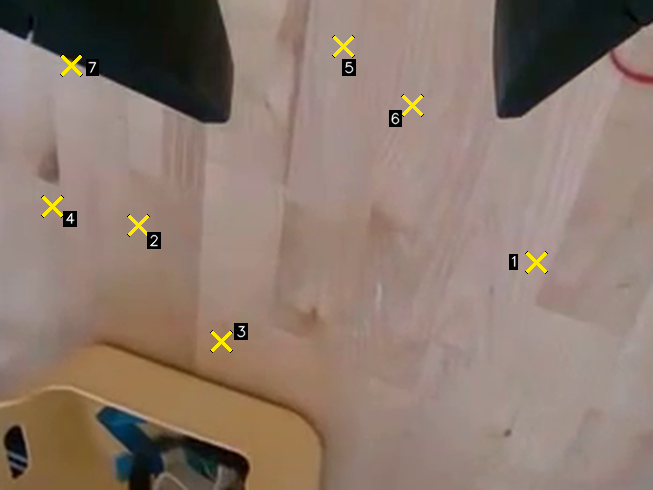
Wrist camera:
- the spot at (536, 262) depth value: 33.2 cm
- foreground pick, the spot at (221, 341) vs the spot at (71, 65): the spot at (71, 65)
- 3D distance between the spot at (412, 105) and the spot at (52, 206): 24.6 cm
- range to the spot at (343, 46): 31.7 cm
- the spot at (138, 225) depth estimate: 42.8 cm
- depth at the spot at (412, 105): 31.7 cm
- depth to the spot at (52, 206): 44.8 cm
